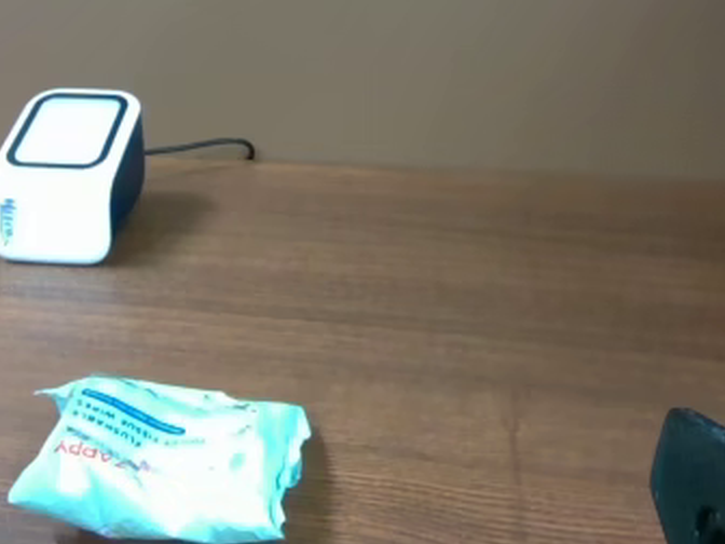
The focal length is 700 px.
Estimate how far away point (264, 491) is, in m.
0.275
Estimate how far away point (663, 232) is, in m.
0.527
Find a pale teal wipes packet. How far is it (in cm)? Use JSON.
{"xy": [167, 463], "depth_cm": 28.7}
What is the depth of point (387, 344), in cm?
40.5
